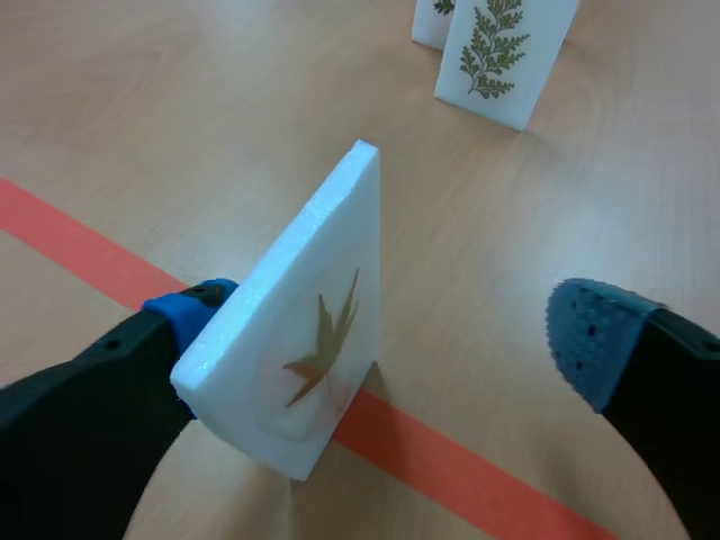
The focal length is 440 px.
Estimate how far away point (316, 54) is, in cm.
26.6
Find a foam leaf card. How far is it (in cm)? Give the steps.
Position in the image: (503, 44)
Opposite edges: (451, 27), (552, 67)
Apparent size = √((552 - 451)² + (67 - 27)²) = 109 px
Actual size ≈ 5.4 cm
Depth = focal length · actual size / apparent size = 440 · 5.4 / 109 = 21.8 cm
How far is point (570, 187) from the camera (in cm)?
21.3
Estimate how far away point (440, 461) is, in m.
0.14
